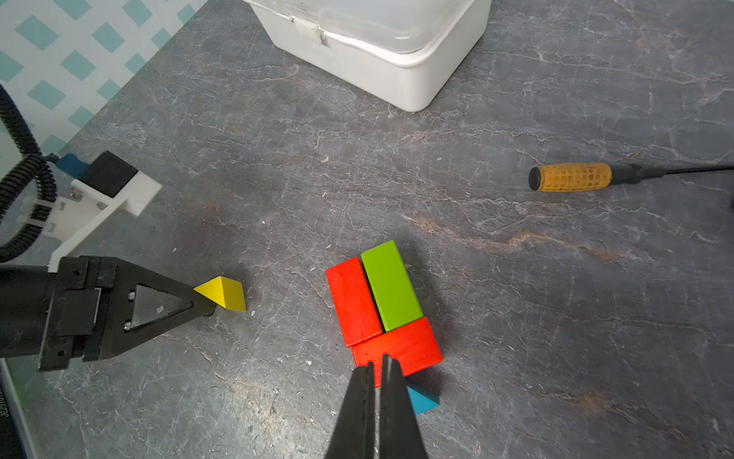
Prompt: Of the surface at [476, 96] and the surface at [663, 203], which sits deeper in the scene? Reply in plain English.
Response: Comparing how far the surface at [476, 96] and the surface at [663, 203] are from the camera, the farther is the surface at [476, 96].

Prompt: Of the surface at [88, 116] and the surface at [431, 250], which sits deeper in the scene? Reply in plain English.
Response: Comparing how far the surface at [88, 116] and the surface at [431, 250] are from the camera, the farther is the surface at [88, 116].

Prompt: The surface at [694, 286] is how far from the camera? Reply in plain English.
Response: The estimated depth of the surface at [694, 286] from the camera is 202 mm.

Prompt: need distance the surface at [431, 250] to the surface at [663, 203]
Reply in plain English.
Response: As the crow flies, the surface at [431, 250] to the surface at [663, 203] is 184 mm.

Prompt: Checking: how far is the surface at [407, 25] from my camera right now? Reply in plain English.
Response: The image puts the surface at [407, 25] at a depth of 230 mm.

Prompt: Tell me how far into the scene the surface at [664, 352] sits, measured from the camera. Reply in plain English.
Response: The depth of the surface at [664, 352] is 193 mm.

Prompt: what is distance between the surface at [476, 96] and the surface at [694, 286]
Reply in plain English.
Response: Between the surface at [476, 96] and the surface at [694, 286], the distance is 227 mm.

